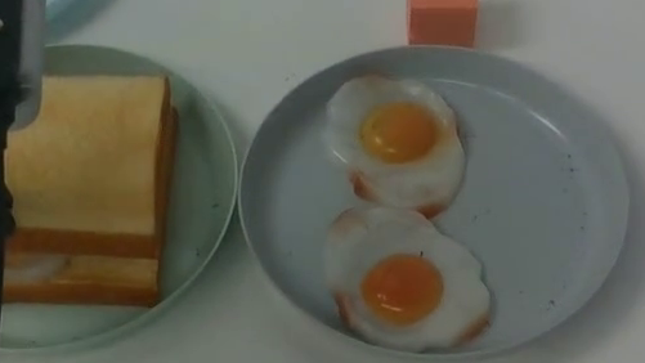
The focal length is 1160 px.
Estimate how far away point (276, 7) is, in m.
0.66
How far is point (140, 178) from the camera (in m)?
0.55
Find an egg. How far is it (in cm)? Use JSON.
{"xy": [401, 273], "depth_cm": 55.1}
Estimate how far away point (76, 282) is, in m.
0.54
